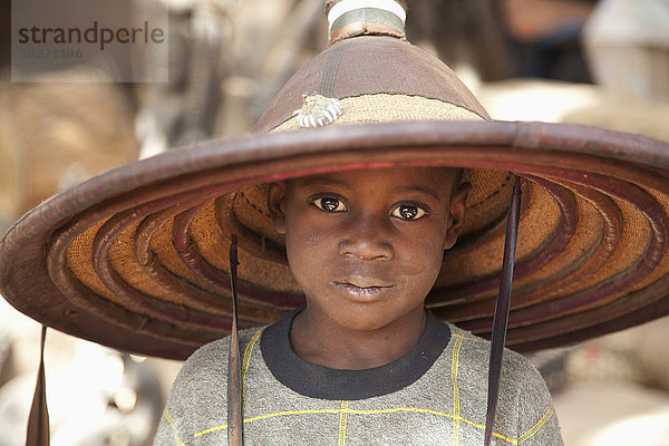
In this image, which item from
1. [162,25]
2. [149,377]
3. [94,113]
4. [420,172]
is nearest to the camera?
[420,172]

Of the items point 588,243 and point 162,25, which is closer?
point 588,243

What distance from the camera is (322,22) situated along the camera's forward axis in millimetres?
3807

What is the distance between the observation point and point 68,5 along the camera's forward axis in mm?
4102

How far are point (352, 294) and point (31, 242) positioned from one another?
17.3 inches

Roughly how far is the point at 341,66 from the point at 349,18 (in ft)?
0.50

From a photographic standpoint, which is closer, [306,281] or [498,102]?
[306,281]

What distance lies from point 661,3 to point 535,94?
0.71 metres

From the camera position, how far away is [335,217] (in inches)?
50.1

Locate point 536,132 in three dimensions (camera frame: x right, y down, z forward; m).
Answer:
(0.21, -0.09, 0.89)

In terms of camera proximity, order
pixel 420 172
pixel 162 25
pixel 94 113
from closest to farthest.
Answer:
pixel 420 172, pixel 162 25, pixel 94 113

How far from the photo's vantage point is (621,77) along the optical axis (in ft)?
14.0

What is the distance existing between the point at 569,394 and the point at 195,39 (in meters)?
2.02

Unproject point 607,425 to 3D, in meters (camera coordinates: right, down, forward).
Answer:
(0.93, 0.69, 2.99)

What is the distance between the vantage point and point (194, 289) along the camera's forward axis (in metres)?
1.53

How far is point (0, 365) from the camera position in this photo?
277 centimetres

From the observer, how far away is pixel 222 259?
152 cm

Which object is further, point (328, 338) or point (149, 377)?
point (149, 377)

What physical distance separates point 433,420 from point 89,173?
307 cm

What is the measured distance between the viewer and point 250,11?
12.3 ft

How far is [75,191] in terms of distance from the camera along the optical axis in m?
1.00

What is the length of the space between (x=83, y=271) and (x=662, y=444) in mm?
1997

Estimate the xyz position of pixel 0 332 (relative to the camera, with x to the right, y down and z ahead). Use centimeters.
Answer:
(-108, 36, 283)
